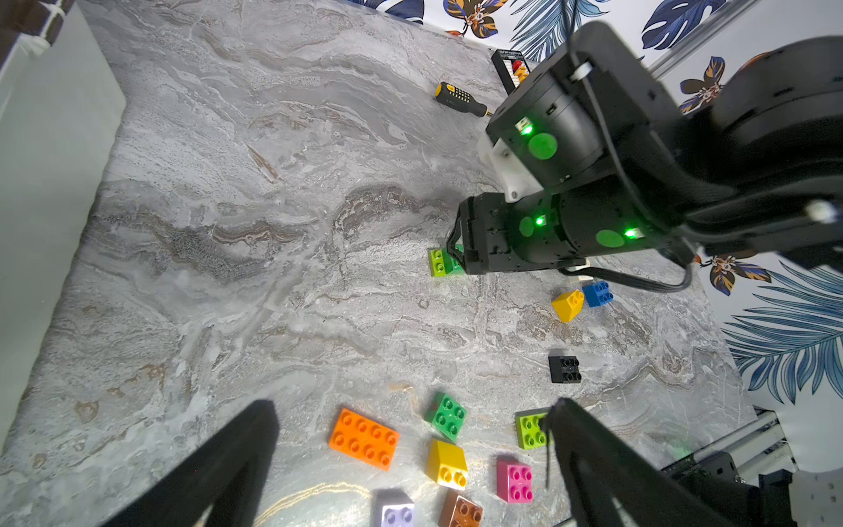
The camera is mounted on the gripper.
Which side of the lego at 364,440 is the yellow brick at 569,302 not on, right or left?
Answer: left
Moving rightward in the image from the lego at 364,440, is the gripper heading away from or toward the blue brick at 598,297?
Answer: toward
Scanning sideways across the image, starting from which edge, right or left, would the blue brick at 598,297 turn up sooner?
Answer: right
